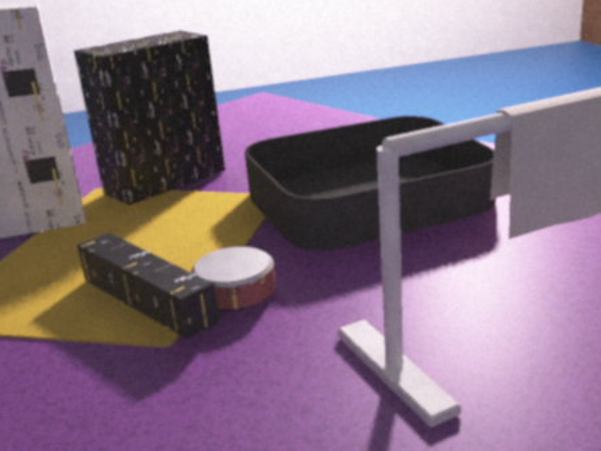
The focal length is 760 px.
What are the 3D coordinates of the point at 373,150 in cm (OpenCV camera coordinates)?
(11.1, -11.3, 115.3)

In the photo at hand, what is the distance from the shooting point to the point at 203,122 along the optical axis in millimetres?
1124

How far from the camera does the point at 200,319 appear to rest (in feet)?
2.509

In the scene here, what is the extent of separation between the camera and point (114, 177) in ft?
3.546

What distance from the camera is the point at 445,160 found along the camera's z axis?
111.8cm

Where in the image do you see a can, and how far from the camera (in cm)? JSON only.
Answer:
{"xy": [238, 277], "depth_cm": 79.3}

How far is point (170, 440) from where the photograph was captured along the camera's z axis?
633mm

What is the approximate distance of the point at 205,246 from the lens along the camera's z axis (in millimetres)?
945

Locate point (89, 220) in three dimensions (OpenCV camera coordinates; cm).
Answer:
(-26.8, -0.6, 104.2)

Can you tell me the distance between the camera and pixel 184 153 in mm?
1116

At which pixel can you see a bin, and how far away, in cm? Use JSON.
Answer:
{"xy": [355, 169], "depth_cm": 113.5}

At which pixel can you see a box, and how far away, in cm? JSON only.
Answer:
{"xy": [150, 284], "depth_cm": 77.5}

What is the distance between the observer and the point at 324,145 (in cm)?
112.1
